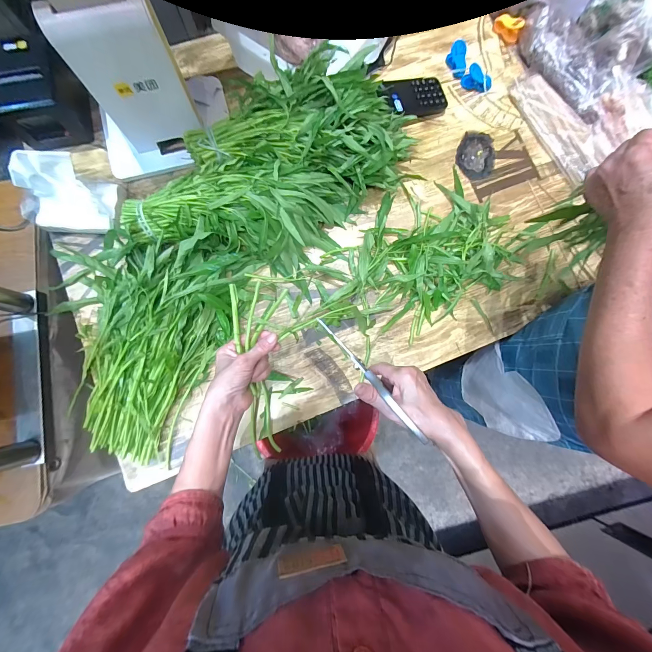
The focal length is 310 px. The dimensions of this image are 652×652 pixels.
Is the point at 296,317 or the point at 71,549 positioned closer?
the point at 296,317

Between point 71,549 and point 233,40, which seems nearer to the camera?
point 233,40

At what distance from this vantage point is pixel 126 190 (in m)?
0.571

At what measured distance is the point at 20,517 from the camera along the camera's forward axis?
478mm

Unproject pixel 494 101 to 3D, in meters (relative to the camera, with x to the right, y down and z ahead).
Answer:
(0.335, -0.448, 0.613)

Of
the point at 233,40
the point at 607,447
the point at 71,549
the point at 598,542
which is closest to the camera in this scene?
the point at 607,447

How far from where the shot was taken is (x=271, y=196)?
1.632 feet

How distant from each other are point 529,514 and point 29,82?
93.4cm

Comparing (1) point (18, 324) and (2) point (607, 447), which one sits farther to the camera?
(1) point (18, 324)

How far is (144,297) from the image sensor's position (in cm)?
49.6

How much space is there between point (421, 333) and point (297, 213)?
0.307 m

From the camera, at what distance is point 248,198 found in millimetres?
492

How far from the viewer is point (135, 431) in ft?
1.589

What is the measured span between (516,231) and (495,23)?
1.425 ft

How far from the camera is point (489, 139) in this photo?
60.7 cm

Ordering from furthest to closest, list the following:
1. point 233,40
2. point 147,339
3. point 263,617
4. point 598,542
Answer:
point 598,542, point 233,40, point 147,339, point 263,617

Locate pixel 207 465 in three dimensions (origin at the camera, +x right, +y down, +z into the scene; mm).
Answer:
(-136, 160, 351)

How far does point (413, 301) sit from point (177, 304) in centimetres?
40.9

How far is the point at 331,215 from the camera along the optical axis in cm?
56.6

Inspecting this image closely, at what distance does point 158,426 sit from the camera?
0.504 meters

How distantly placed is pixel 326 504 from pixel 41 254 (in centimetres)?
64.4

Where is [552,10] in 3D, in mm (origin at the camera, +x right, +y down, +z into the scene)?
(428, -598, 582)

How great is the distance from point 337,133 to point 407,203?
0.586 feet
